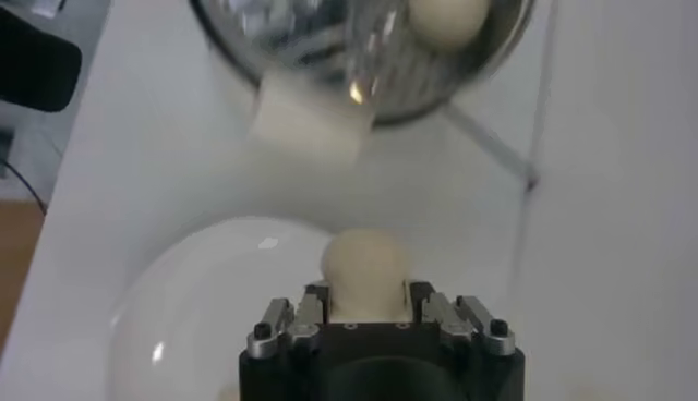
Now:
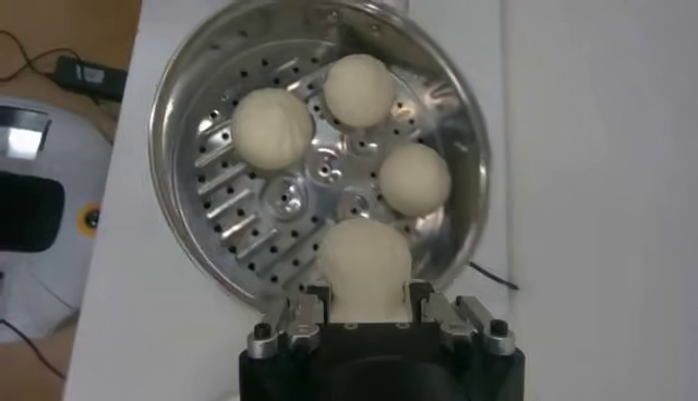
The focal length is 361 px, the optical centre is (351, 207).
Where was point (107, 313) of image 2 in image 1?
[101, 112]
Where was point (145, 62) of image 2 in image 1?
out of view
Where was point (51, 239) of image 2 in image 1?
[62, 101]
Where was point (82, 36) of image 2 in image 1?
out of view
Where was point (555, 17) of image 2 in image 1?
out of view
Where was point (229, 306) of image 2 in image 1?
[233, 131]
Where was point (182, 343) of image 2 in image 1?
[179, 159]
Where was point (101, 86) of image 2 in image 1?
out of view
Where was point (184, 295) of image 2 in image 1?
[185, 110]
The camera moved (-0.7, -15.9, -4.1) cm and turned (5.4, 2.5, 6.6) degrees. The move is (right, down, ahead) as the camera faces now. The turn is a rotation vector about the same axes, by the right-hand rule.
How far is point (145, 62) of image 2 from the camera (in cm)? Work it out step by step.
Same point in image 1: out of view, so can't triangulate
Depth ~ 48.1 cm
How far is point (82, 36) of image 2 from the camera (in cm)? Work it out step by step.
Same point in image 1: out of view, so can't triangulate
Depth ~ 109.8 cm
